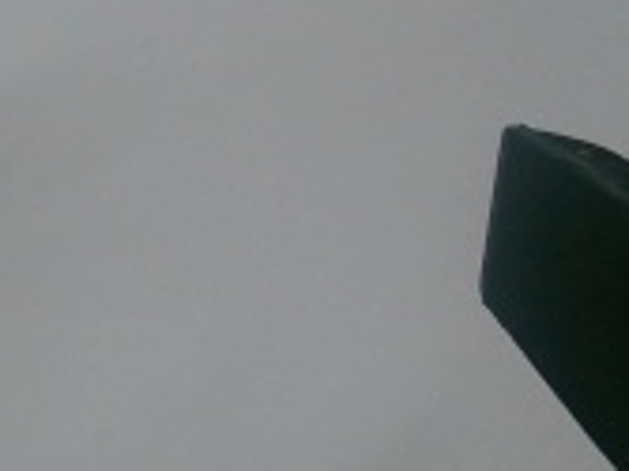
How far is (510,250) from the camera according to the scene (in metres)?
0.109

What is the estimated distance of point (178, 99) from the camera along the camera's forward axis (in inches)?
11.39

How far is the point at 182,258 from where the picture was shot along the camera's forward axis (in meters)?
0.266

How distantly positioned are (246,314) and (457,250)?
0.090 meters

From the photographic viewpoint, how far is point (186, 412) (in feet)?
0.809

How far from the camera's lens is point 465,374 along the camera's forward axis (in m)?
0.296

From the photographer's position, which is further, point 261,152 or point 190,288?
point 261,152

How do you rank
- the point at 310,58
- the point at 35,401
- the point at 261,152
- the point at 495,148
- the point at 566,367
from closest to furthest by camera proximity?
the point at 566,367 → the point at 35,401 → the point at 261,152 → the point at 310,58 → the point at 495,148

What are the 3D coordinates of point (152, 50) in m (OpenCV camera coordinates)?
(-0.060, -0.068, 0.293)

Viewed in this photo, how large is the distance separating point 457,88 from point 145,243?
15.6cm

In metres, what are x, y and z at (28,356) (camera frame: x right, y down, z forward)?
(-0.084, 0.036, 0.232)

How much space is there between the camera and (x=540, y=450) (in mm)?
297

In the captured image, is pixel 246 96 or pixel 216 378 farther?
pixel 246 96

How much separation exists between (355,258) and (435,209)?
4.3cm

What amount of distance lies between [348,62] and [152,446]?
0.562 feet

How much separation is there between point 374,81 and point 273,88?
0.046 metres

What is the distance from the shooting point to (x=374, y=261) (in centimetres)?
29.8

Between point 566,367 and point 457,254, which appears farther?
point 457,254

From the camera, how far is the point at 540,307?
0.336ft

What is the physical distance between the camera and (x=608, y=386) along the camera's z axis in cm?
9.2

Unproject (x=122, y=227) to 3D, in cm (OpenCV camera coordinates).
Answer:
(-6.3, -0.2, 26.0)

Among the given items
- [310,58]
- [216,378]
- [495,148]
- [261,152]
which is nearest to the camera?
[216,378]

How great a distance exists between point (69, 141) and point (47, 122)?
0.010 meters
